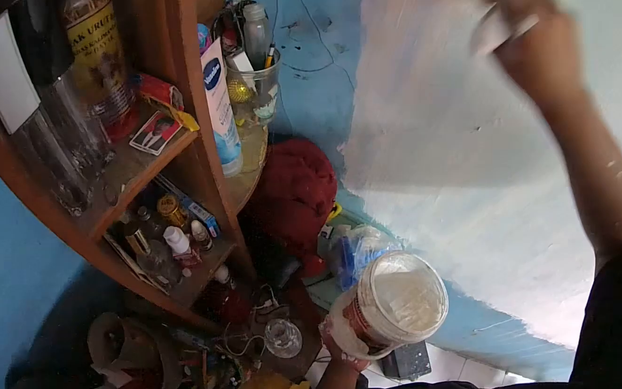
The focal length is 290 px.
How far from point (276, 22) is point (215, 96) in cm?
22.4

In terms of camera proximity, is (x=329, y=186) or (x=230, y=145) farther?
(x=329, y=186)

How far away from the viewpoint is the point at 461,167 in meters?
0.425

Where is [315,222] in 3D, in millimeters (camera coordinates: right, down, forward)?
(8, 57, 587)

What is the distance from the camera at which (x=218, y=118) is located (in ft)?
0.982

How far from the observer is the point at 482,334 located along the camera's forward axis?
861 millimetres

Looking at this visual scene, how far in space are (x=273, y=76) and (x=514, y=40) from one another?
0.312m

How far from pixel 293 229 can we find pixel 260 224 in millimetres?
67

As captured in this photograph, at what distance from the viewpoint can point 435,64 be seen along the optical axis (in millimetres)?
329

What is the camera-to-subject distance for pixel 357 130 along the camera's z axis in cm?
50.0

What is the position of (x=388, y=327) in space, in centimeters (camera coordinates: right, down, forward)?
(9.6, 17.6, 34.3)

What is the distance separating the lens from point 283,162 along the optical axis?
1.841 ft

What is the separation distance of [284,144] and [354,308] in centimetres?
33.3

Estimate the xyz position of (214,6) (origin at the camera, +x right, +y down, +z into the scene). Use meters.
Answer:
(-0.165, -0.286, 0.365)

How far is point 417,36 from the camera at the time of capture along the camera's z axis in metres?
0.316

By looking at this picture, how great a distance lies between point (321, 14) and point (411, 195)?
0.371 m

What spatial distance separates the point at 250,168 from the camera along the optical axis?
39.9 centimetres

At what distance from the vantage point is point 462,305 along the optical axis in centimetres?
75.5

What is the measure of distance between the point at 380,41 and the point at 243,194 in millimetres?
276
